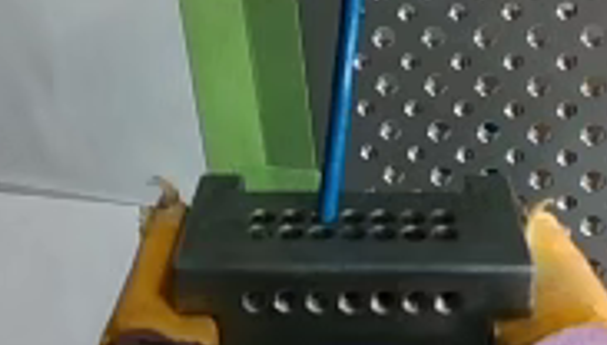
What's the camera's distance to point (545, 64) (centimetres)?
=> about 37.6 cm
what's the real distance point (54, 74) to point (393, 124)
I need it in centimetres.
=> about 15.2 cm
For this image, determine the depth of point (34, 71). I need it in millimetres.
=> about 444 mm
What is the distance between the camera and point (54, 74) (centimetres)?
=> about 44.1 cm
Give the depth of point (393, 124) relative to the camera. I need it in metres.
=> about 0.408 m
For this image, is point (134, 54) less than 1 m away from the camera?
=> yes
